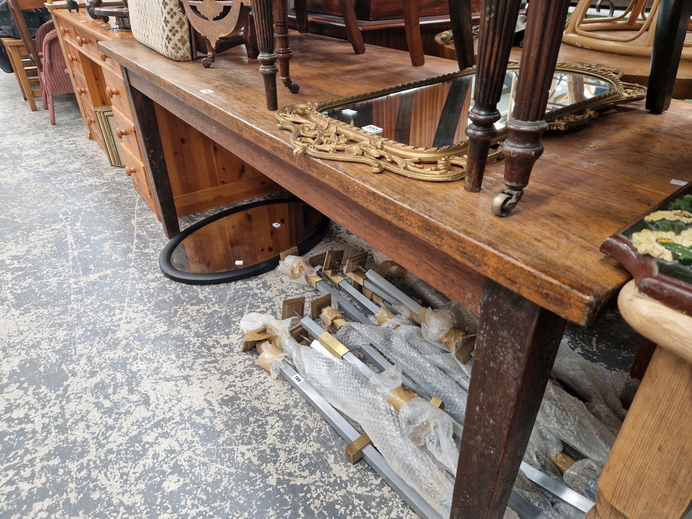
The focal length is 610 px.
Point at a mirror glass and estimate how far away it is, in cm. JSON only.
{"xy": [453, 108], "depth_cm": 138.4}
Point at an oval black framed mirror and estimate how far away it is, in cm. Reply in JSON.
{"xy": [241, 241], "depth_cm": 250.1}
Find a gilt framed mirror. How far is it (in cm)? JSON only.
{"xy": [439, 118], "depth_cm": 131.0}
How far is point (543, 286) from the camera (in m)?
0.853
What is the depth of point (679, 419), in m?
0.849
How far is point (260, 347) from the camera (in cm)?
186.5
